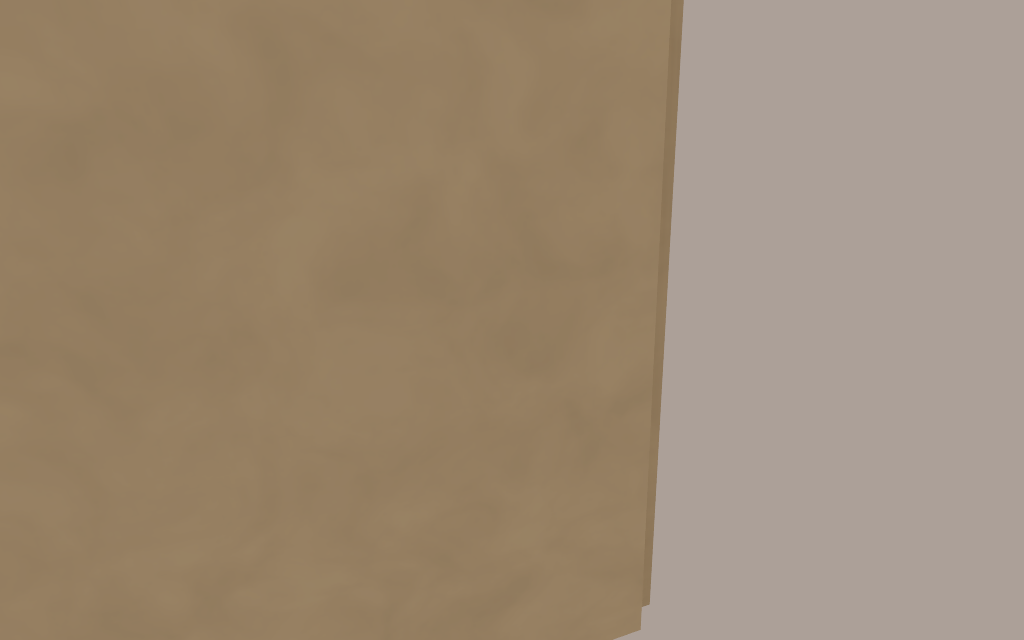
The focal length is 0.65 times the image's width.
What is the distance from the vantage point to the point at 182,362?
173.1cm

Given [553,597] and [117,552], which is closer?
[117,552]

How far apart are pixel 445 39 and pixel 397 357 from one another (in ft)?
2.83

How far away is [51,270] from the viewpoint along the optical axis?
60.66 inches

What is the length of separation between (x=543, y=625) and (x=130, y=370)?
1.81 meters

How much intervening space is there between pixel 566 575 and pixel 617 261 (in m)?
1.28

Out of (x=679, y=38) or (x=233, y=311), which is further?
(x=679, y=38)

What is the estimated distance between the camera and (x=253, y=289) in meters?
1.71

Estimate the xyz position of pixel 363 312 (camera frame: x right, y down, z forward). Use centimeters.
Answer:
(-40.7, -2.1, 183.8)

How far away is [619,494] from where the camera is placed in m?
2.48

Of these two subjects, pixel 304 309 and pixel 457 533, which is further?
pixel 457 533

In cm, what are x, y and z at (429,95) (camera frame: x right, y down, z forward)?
(-20.3, -55.3, 165.3)

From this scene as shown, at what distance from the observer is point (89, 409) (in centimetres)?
170.4

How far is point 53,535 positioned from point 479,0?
1792 millimetres

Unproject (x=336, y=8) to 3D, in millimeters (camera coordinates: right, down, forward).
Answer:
(-394, -700, 1506)

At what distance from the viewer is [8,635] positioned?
1898 millimetres

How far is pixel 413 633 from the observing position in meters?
2.43

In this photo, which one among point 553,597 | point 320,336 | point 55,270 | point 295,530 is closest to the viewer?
point 55,270

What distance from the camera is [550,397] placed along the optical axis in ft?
7.14

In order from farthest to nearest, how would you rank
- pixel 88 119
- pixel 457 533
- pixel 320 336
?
1. pixel 457 533
2. pixel 320 336
3. pixel 88 119

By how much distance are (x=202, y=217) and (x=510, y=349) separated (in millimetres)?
923

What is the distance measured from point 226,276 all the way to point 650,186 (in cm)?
119.2

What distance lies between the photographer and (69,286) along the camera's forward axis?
1567 millimetres
